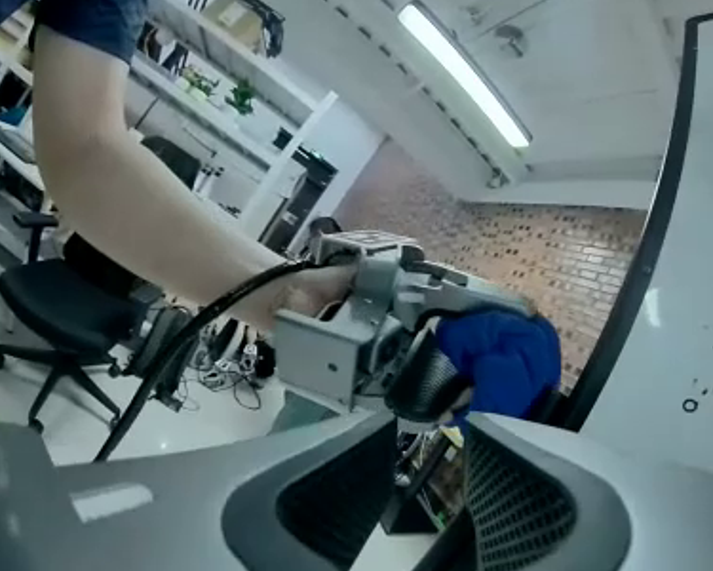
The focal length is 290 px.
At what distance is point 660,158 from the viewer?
1.18 meters

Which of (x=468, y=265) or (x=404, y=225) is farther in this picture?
(x=404, y=225)

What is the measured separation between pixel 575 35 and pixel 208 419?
302.0 centimetres

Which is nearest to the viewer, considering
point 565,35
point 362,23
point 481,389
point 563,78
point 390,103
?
point 481,389

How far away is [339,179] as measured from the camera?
16.103 ft

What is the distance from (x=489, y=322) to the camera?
0.18 metres

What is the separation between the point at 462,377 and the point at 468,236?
2741mm

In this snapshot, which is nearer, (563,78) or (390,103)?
(563,78)

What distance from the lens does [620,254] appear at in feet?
4.26

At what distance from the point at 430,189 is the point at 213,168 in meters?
2.93

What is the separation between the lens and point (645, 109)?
1.02 meters

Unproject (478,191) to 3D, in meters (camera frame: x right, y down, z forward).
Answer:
(1.340, -1.080, 2.950)

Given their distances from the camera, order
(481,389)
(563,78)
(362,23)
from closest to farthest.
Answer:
(481,389), (563,78), (362,23)

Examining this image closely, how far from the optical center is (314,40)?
2158 millimetres

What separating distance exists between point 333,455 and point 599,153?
8.642ft

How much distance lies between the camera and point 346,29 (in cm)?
207.2

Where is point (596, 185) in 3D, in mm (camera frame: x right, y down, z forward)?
(1807, -787, 1644)

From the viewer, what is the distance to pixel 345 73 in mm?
2341

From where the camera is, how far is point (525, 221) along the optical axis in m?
2.13

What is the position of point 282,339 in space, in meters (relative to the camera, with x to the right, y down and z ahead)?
(-0.047, 0.034, 0.186)

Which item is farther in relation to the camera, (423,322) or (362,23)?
(362,23)

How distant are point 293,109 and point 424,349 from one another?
2.14 meters

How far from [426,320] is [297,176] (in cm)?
340.1
